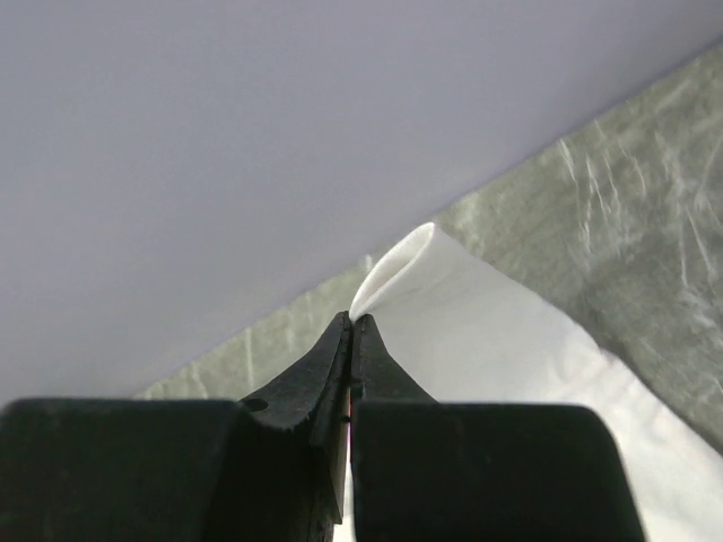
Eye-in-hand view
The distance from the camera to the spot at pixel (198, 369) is 46.4 cm.
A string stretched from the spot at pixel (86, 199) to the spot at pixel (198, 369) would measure 28.9 cm.
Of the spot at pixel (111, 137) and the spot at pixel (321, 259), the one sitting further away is the spot at pixel (321, 259).
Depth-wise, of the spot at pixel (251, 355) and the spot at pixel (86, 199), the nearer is the spot at pixel (86, 199).
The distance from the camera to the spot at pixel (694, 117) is 24.8 cm.
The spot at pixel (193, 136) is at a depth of 19.7 cm.
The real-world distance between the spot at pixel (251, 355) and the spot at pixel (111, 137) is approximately 27.6 cm.
